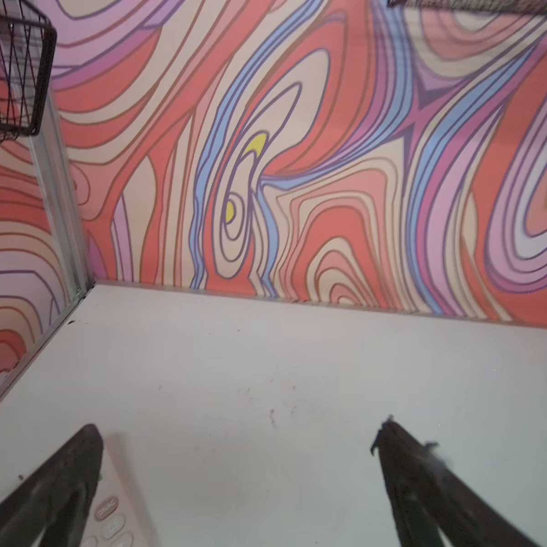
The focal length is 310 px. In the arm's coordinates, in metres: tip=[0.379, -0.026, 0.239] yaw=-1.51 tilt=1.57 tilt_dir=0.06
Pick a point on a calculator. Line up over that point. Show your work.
Calculator: at (111, 515)
Spot straight below the gripper: below the image
Offset right in the image ≈ -0.079 m
Offset up in the image ≈ 0.069 m
Image right, in the arm's axes = (cos(yaw), sin(yaw)) = (cos(-1.51), sin(-1.51)) = (0.061, -0.998)
Image up, in the arm's axes = (-sin(yaw), cos(yaw)) = (0.998, 0.061)
Move = offset right * image right + offset up * image up = -0.079 * (0.061, -0.998) + 0.069 * (0.998, 0.061) = (0.064, 0.083) m
Goal = tip + move = (0.379, -0.026) + (0.064, 0.083) = (0.443, 0.057) m
Distance to move = sqrt(0.064^2 + 0.083^2) = 0.105 m
Already lined up (within 0.02 m)? 0.105 >= 0.02, so no
